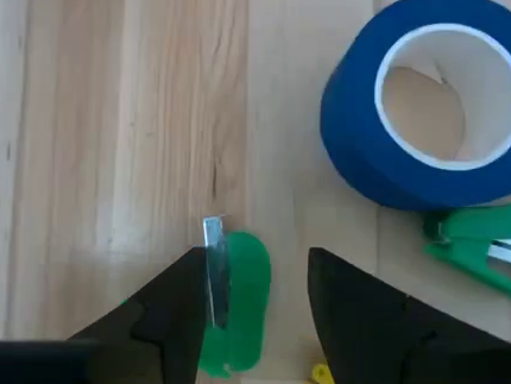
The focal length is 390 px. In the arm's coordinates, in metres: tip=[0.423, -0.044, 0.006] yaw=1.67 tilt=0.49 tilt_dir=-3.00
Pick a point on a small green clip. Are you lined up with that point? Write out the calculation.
Small green clip: at (234, 300)
Where the gripper would land: (260, 263)
Error right in the picture ≈ -0.007 m
Error up in the picture ≈ -0.009 m
Picture right, in the arm's axes = (cos(yaw), sin(yaw)) = (cos(1.67), sin(1.67)) = (-0.099, 0.995)
Picture up, in the arm's axes = (-sin(yaw), cos(yaw)) = (-0.995, -0.099)
Move = error right * picture right + error up * picture up = -0.007 * (-0.099, 0.995) + (-0.009) * (-0.995, -0.099) = (0.010, -0.006) m
New position = tip + move = (0.423, -0.044) + (0.010, -0.006) = (0.433, -0.050) m
Length of the move = sqrt(0.010^2 + (-0.006)^2) = 0.012 m
Lined up (within 0.02 m)? 0.012 < 0.02, so yes
